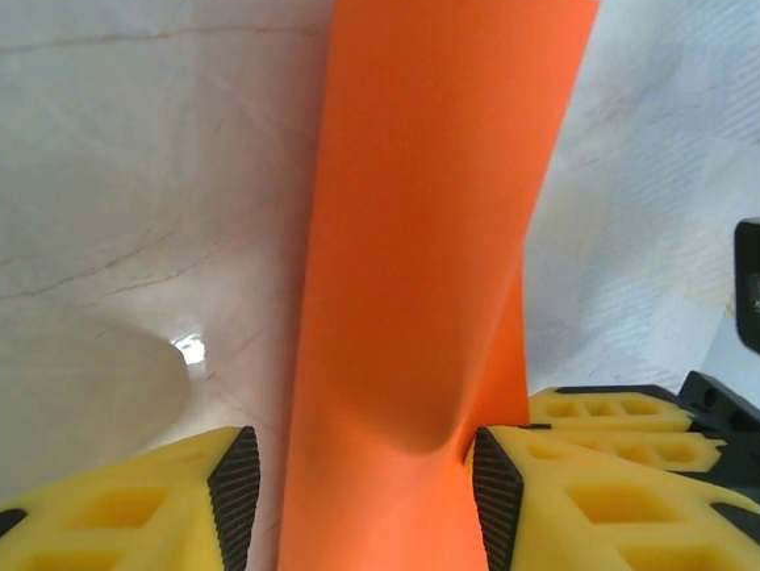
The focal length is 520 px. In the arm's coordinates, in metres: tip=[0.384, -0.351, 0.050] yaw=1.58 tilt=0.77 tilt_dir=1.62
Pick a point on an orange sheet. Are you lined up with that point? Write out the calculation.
Orange sheet: at (454, 65)
Going straight down, the gripper lands at: (347, 439)
Offset right in the picture: about 0.015 m
Offset up in the picture: about 0.065 m
Picture right, in the arm's axes = (cos(yaw), sin(yaw)) = (cos(1.58), sin(1.58)) = (-0.009, 1.000)
Picture up, in the arm's axes = (-sin(yaw), cos(yaw)) = (-1.000, -0.009)
Move = offset right * picture right + offset up * picture up = 0.015 * (-0.009, 1.000) + 0.065 * (-1.000, -0.009) = (-0.065, 0.014) m
Goal = tip + move = (0.384, -0.351) + (-0.065, 0.014) = (0.319, -0.337) m
Length of the move = sqrt((-0.065)^2 + 0.014^2) = 0.066 m
Lined up (within 0.02 m)? 0.066 >= 0.02, so no
